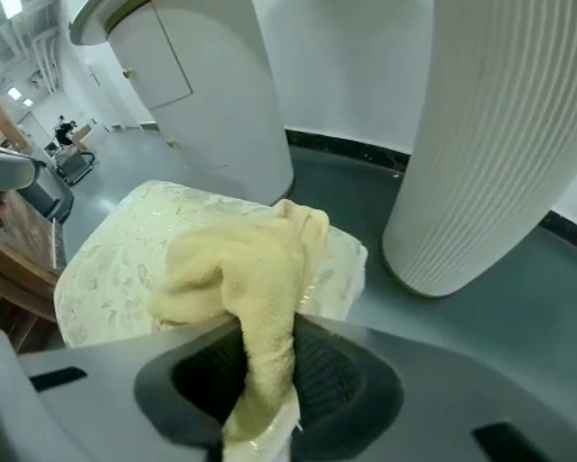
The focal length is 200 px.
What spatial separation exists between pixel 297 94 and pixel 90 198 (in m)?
1.885

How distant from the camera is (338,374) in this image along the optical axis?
2.68 inches

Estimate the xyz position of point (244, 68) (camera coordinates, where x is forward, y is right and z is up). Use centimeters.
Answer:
(37.8, -10.1, 38.9)

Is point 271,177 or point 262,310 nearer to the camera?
point 262,310

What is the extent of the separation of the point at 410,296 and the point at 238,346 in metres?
0.566

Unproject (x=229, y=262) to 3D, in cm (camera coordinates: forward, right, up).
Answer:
(9.9, -3.1, -1.7)

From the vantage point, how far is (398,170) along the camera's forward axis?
0.754 metres

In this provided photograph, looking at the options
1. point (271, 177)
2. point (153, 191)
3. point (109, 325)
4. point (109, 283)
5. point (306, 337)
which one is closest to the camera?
point (306, 337)

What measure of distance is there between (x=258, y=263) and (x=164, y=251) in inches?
4.75

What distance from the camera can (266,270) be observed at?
0.332 ft

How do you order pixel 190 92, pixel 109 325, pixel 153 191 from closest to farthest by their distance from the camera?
pixel 109 325
pixel 153 191
pixel 190 92

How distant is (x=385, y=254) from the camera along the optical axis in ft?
1.799

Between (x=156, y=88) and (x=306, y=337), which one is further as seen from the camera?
(x=156, y=88)

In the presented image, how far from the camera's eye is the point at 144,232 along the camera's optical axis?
18.8 centimetres

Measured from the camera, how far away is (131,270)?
0.522ft

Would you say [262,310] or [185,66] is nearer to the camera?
[262,310]

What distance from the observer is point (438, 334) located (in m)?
0.427

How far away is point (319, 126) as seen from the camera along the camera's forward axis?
2.655 ft

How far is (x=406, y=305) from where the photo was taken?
1.610 feet

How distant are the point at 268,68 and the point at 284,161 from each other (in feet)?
1.022

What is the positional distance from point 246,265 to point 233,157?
0.506m

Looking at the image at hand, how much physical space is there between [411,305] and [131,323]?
0.605 meters

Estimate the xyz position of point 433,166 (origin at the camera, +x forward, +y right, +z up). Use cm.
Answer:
(28.3, 24.6, 10.4)
